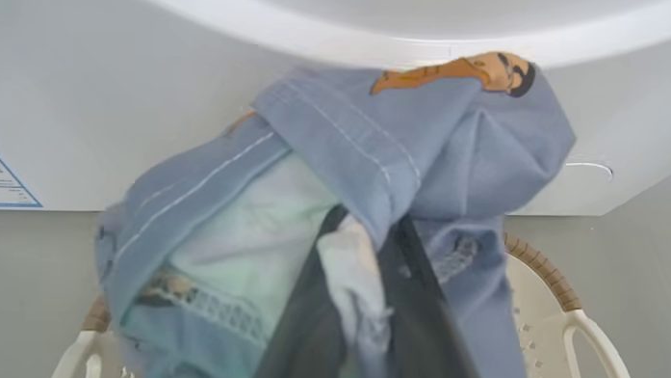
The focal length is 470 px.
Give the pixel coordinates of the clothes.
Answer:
(430, 136)

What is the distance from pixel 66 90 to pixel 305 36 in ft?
0.42

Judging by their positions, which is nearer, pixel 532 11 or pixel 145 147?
pixel 532 11

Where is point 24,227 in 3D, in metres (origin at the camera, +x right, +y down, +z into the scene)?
(-0.237, 0.028, 0.388)

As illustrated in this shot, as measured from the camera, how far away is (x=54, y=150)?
0.31 meters

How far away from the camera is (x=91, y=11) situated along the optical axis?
20.0cm

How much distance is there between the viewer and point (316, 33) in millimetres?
228

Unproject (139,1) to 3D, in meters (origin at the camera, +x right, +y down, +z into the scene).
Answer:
(-0.081, -0.077, 0.196)

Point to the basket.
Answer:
[603,377]

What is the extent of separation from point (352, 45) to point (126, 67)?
11.0cm

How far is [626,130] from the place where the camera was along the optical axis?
32.5 centimetres

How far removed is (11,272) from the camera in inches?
14.83

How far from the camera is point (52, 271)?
380 millimetres

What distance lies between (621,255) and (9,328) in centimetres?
52.9

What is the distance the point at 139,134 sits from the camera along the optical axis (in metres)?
0.30

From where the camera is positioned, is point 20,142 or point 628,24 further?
point 20,142

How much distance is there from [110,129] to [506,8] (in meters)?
0.23

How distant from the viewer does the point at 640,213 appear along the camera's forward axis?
0.49 metres

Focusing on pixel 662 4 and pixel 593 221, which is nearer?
pixel 662 4
